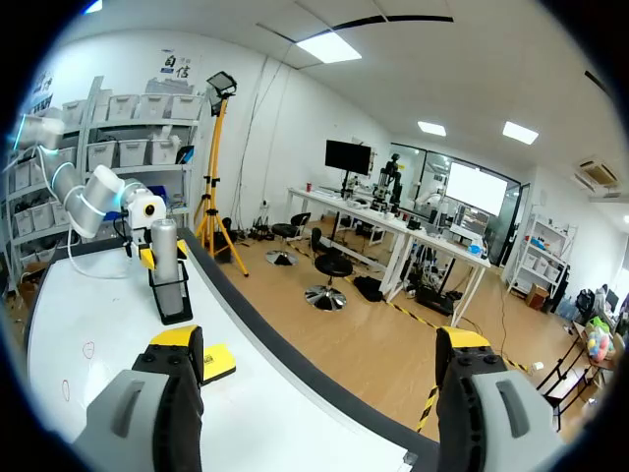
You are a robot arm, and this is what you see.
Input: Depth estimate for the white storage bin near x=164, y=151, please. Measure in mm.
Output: 1287 mm
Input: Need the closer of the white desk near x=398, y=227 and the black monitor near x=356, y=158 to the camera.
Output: the white desk
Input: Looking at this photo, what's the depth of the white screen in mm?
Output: 1539 mm
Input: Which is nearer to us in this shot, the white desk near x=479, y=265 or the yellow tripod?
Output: the white desk
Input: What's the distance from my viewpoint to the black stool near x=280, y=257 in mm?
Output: 2341 mm
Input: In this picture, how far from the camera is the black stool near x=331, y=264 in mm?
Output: 1651 mm
